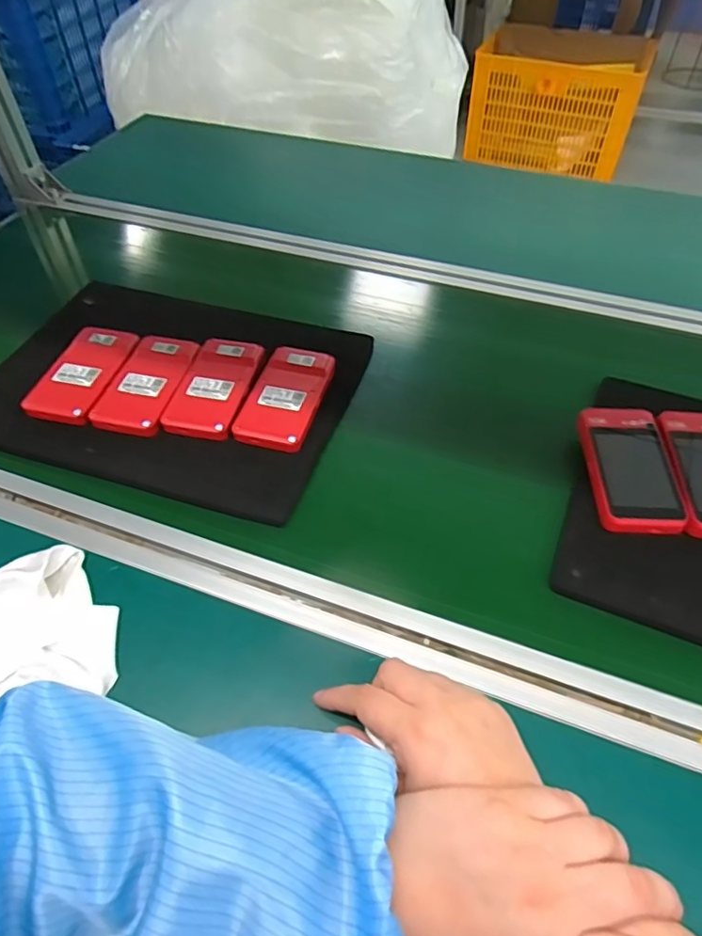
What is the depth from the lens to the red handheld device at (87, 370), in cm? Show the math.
Edges: (107, 329), (47, 420)
Physical span across the view ≈ 10.3 cm
Apparent span = sqrt((107 - 47)^2 + (420 - 329)^2) = 109 px
Focal length ≈ 570 px
Distance = focal length * physical span / apparent span = 570 * 10.3 / 109 = 53.9 cm
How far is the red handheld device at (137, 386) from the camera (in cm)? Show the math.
Edges: (168, 338), (119, 433)
Physical span across the view ≈ 10.0 cm
Apparent span = sqrt((168 - 119)^2 + (433 - 338)^2) = 107 px
Distance = focal length * physical span / apparent span = 570 * 10.0 / 107 = 53.3 cm
